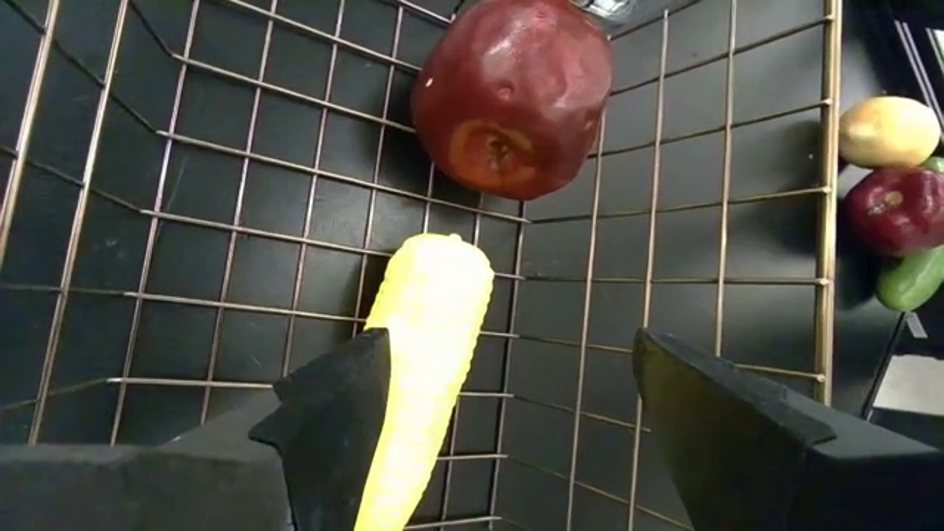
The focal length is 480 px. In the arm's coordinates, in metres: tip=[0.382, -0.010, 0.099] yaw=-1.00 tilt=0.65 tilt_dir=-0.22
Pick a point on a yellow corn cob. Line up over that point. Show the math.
Yellow corn cob: at (428, 319)
Where the gripper would land: (429, 341)
Offset right in the image ≈ 0.000 m
Offset up in the image ≈ 0.007 m
Image right, in the arm's axes = (cos(yaw), sin(yaw)) = (cos(-1.00), sin(-1.00)) = (0.540, -0.841)
Image up, in the arm's axes = (-sin(yaw), cos(yaw)) = (0.841, 0.540)
Move = offset right * image right + offset up * image up = 0.000 * (0.540, -0.841) + 0.007 * (0.841, 0.540) = (0.006, 0.004) m
Target = tip + move = (0.382, -0.010) + (0.006, 0.004) = (0.388, -0.006) m
Distance to move = sqrt(0.006^2 + 0.004^2) = 0.007 m
Lined up before moving (within 0.02 m)? 0.007 < 0.02, so yes
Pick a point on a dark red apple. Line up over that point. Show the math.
Dark red apple: at (514, 90)
Where the gripper would land: (429, 341)
Offset right in the image ≈ 0.021 m
Offset up in the image ≈ 0.081 m
Image right, in the arm's axes = (cos(yaw), sin(yaw)) = (cos(-1.00), sin(-1.00)) = (0.540, -0.841)
Image up, in the arm's axes = (-sin(yaw), cos(yaw)) = (0.841, 0.540)
Move = offset right * image right + offset up * image up = 0.021 * (0.540, -0.841) + 0.081 * (0.841, 0.540) = (0.079, 0.026) m
Target = tip + move = (0.382, -0.010) + (0.079, 0.026) = (0.461, 0.016) m
Distance to move = sqrt(0.079^2 + 0.026^2) = 0.083 m
Lined up before moving (within 0.02 m)? 0.083 >= 0.02, so no
